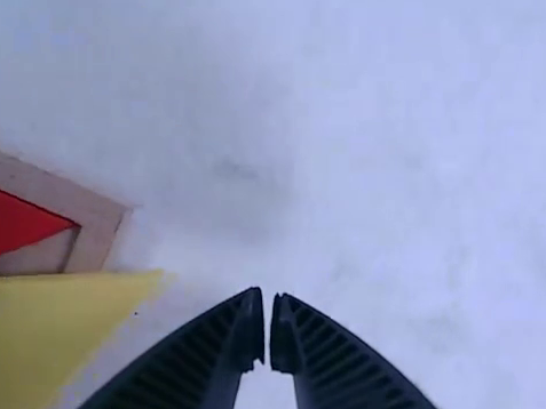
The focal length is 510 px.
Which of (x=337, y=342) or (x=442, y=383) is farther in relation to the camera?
(x=442, y=383)

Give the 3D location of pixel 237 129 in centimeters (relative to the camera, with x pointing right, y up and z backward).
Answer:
(-1.0, 2.0, -14.1)

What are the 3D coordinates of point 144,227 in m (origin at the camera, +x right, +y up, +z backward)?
(-0.036, -0.007, -0.146)

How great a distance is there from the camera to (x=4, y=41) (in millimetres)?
142

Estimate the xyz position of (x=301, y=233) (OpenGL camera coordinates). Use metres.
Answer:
(0.008, -0.008, -0.144)

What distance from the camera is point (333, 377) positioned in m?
0.093

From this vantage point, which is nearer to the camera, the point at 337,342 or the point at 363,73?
the point at 337,342

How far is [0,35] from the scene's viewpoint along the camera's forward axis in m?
0.142

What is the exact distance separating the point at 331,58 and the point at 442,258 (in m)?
0.062

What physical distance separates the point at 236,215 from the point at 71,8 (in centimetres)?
6.9

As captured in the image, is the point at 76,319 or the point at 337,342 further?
the point at 76,319

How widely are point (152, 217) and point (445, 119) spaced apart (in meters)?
0.084

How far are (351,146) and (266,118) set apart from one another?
2.4 centimetres

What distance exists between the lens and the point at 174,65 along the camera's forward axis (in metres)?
0.140

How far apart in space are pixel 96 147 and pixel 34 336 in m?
0.052

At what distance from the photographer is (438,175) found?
13.9 centimetres

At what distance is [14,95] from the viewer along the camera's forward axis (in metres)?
0.144

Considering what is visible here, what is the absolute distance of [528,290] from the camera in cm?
14.1

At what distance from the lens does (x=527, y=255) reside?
140 millimetres

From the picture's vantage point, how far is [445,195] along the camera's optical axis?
0.139 m

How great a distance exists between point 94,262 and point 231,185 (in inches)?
1.68
